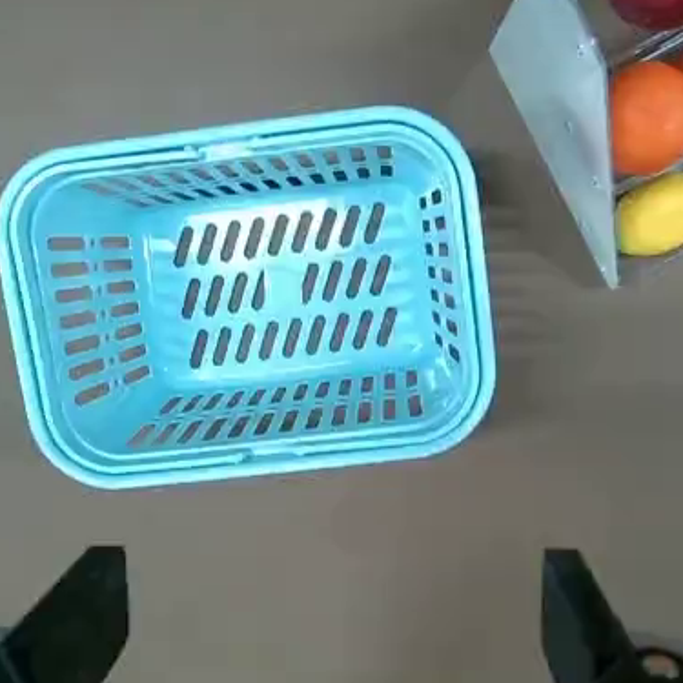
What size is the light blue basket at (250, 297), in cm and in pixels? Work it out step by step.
Real size ≈ 31.9 cm
Opposite edges: (12, 329), (485, 271)
Size in the image = sqrt((485 - 12)^2 + (329 - 271)^2) = 477 px
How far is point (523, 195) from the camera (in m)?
0.633
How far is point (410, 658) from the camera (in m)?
0.688
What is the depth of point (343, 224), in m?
0.638
